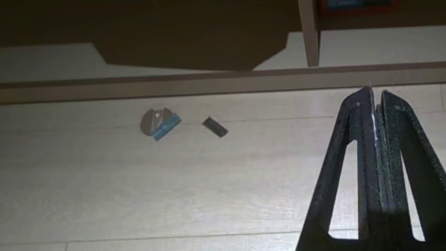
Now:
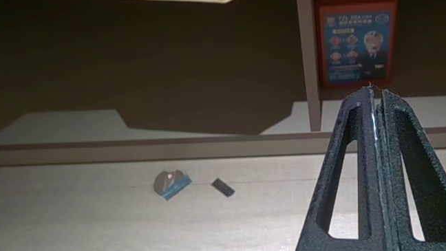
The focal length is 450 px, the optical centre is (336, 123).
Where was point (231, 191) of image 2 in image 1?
[224, 131]
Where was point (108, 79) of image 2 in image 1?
[80, 7]
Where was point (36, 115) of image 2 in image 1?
[5, 50]
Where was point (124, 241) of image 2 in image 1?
[114, 185]
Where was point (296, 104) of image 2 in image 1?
[291, 35]
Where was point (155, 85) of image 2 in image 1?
[134, 14]
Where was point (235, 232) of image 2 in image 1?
[230, 176]
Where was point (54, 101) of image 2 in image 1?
[22, 33]
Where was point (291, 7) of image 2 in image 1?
out of view
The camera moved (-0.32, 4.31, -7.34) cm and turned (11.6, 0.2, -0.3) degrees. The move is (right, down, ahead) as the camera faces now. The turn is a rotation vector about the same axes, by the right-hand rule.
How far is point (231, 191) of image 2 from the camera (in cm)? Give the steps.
Same point in image 1: (224, 131)
Lens distortion: small
Corrected for the turn = (224, 131) rotated by (-11.6, -0.2, 0.3) degrees = (219, 223)
Shift in y = 223 − 191 = 32 px
Pixels from centre = 223 − 123 = 100 px
Depth = (focal length × move down − pixels from centre × move ahead) / shift = (450 × 4.31 − 100 × (-7.34)) / 32 = (1939.5 − (-734)) / 32 = 2673.5 / 32 = 83.5 cm
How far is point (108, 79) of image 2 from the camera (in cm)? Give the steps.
Same point in image 1: (80, 7)
Lens distortion: small
Corrected for the turn = (80, 7) rotated by (-11.6, -0.2, 0.3) degrees = (86, 99)
Shift in x = 86 − 108 = -22 px
Pixels from centre = 86 − 336 = -250 px
Depth = (focal length × move right − pixels from centre × move ahead) / shift = (450 × (-0.32) − (-250) × (-7.34)) / (-22) = (-144 − 1835) / (-22) = -1979 / (-22) = 90.0 cm
